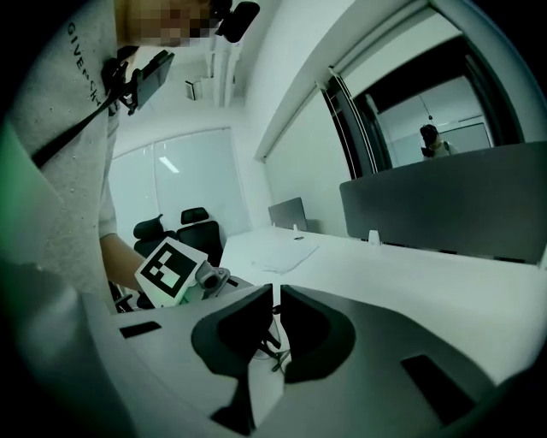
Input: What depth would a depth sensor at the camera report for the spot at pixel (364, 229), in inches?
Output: About 17.7 inches
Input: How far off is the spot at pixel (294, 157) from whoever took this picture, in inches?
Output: About 44.8 inches
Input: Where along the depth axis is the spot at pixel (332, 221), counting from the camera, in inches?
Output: About 35.8 inches
